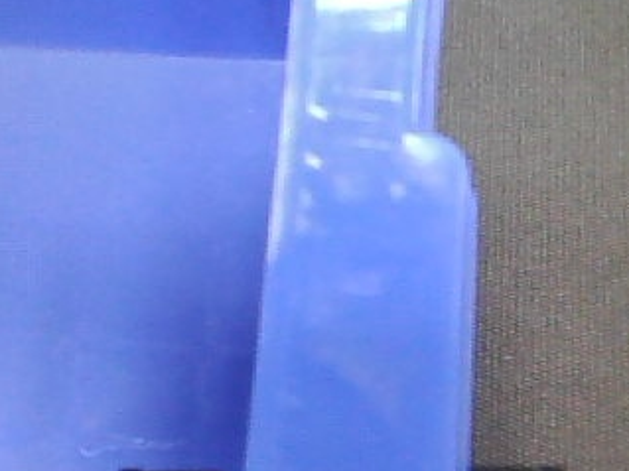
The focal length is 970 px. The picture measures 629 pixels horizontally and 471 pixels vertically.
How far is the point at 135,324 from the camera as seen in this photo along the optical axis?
28.2cm

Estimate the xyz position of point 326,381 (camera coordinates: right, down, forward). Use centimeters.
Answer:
(0.1, 1.5, 9.7)

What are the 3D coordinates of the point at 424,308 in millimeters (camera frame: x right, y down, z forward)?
(11, 7, 98)

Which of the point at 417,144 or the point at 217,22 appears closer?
the point at 417,144

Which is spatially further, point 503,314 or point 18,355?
point 503,314

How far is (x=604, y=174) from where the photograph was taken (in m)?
0.347

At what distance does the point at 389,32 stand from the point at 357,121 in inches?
0.42

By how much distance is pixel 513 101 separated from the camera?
1.186ft

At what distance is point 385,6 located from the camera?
0.345 ft

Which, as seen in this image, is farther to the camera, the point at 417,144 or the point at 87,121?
the point at 87,121

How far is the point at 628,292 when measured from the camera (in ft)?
1.075

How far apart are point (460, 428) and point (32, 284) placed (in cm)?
21.1

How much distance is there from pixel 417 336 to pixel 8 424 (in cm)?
20.4

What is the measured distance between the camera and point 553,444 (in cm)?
30.9

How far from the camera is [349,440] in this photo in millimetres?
96

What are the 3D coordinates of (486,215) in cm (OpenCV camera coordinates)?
(5.9, -0.7, 33.7)

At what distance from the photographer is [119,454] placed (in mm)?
270

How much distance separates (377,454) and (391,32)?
4.4 centimetres

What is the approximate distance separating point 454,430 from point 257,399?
20 millimetres

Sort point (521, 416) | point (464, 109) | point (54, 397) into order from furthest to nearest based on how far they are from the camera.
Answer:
point (464, 109), point (521, 416), point (54, 397)

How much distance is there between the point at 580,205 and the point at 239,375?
140 millimetres

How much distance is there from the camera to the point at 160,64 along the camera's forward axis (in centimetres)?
30.8

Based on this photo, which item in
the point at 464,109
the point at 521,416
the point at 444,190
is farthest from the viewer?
the point at 464,109
